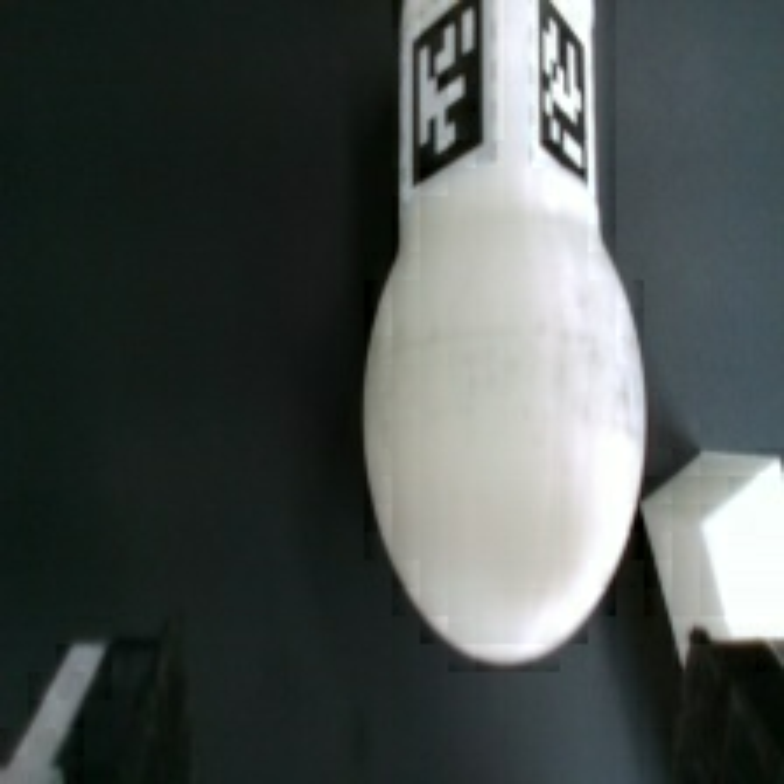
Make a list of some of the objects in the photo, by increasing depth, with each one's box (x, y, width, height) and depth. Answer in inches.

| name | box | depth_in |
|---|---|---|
| white spoon-shaped object | [364, 0, 280, 665] | 3.8 |
| white plastic block | [640, 452, 144, 210] | 5.0 |

